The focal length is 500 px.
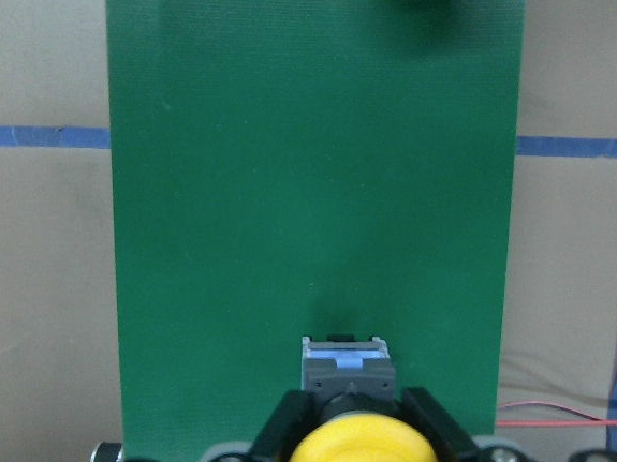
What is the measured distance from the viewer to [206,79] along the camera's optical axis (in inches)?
7.06

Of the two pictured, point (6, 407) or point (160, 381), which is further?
point (6, 407)

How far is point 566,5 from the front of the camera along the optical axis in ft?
0.809

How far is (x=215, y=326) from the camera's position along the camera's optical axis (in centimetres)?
19.1

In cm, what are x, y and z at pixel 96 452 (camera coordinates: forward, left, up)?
(23.6, 10.0, -10.5)

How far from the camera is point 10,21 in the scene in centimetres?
24.5

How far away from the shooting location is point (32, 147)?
25.4 centimetres

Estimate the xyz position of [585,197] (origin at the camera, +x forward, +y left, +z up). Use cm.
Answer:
(26.0, -14.6, 1.8)

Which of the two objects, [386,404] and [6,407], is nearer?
[386,404]

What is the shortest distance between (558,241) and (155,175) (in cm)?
20.7

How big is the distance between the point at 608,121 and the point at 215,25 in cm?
20.4

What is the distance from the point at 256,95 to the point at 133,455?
148 mm

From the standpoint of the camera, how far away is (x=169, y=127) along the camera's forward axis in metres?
0.181

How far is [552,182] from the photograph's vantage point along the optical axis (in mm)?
259

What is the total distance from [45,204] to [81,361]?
86mm

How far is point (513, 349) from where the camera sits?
0.271m

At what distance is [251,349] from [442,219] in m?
0.088

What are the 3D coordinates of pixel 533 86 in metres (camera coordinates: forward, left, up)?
(0.252, -0.114, 0.074)

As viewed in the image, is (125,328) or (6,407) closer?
(125,328)

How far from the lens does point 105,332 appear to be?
0.876ft

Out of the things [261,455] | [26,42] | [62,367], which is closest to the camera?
[261,455]

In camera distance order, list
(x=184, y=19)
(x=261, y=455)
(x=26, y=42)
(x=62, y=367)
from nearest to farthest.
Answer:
(x=261, y=455), (x=184, y=19), (x=26, y=42), (x=62, y=367)
